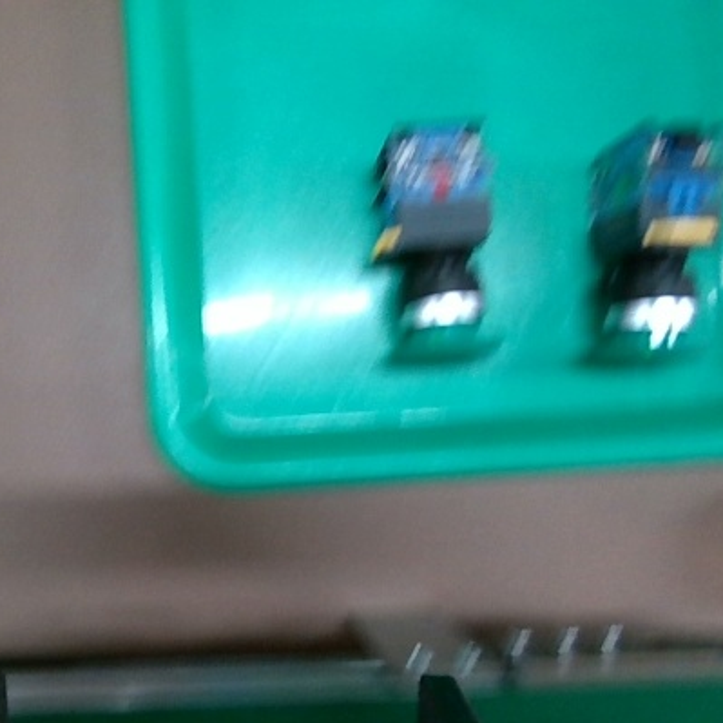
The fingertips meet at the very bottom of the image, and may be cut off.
Measured sideways from the fingers, the position of the tray at <267, 100> is 1.3 cm right.
In the gripper frame, the tray at <267, 100>'s up/down displacement from the approach line is 17.4 cm up.
